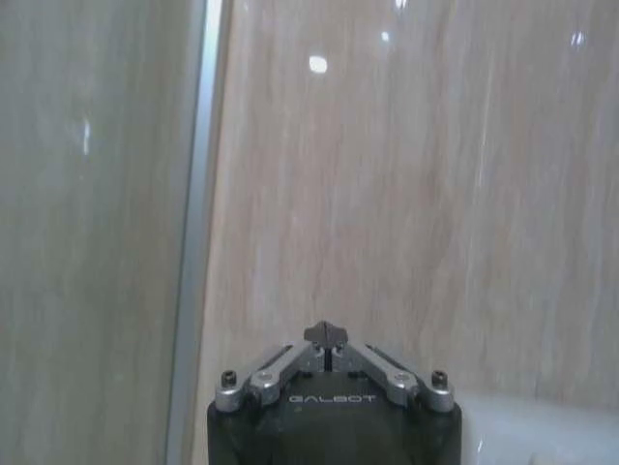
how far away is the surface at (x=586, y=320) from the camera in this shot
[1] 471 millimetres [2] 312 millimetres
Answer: 1
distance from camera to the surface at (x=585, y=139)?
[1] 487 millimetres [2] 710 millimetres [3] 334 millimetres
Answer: 1
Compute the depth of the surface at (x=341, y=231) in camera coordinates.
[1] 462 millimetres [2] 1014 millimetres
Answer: 1
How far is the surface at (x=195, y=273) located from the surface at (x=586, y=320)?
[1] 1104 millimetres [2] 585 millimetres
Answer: 2
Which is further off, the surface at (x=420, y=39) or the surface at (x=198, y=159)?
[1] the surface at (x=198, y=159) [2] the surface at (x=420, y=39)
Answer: 2
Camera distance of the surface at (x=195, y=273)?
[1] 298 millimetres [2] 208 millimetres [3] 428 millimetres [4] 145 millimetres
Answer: 3
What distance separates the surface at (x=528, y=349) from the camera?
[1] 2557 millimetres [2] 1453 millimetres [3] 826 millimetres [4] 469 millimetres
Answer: 4
